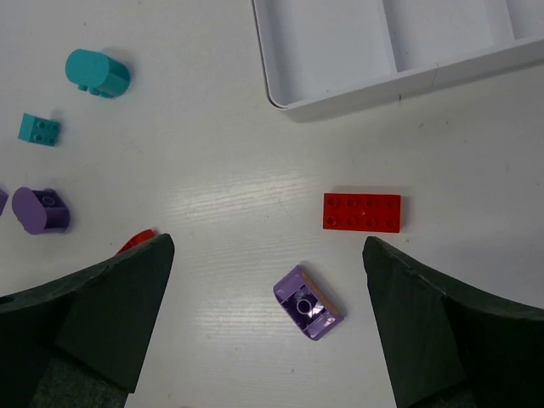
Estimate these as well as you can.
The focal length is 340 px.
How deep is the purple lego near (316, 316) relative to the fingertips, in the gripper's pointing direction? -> 2.9 centimeters
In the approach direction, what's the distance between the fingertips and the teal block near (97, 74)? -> 25.0 centimeters
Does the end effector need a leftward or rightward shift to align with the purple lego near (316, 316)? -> Right
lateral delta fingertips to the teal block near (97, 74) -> Left by 19.2 centimeters
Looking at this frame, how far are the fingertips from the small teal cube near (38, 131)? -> 38.2 centimeters
